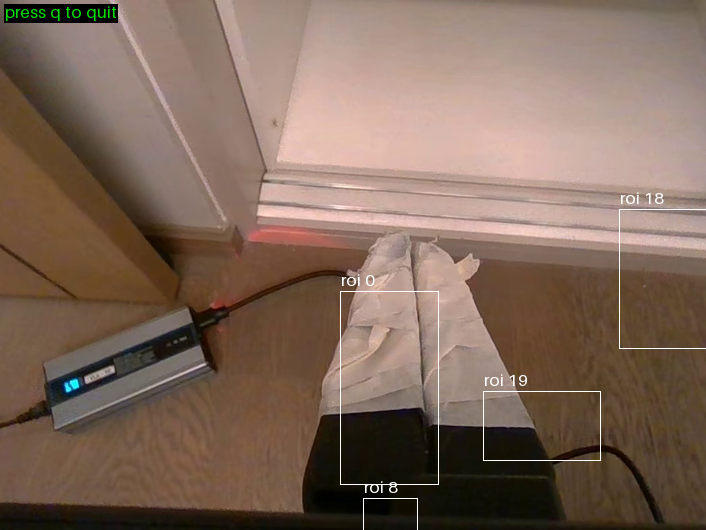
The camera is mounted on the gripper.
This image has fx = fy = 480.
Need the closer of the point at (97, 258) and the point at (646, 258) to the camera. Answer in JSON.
{"result": "point at (97, 258)"}
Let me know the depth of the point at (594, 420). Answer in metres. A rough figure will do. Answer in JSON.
{"result_m": 0.68}
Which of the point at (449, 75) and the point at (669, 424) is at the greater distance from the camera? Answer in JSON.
{"result": "point at (449, 75)"}
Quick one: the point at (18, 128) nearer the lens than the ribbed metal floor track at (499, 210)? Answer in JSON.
{"result": true}
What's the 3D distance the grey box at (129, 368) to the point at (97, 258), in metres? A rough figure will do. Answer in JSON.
{"result_m": 0.17}
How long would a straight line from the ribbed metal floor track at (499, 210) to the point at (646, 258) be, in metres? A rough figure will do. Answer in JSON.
{"result_m": 0.25}
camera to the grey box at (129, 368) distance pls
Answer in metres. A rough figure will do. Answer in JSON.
{"result_m": 0.68}
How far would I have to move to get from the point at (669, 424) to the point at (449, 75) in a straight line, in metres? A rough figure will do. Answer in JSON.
{"result_m": 0.67}
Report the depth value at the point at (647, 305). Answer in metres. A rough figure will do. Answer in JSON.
{"result_m": 0.75}
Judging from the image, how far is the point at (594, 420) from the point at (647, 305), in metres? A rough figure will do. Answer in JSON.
{"result_m": 0.22}
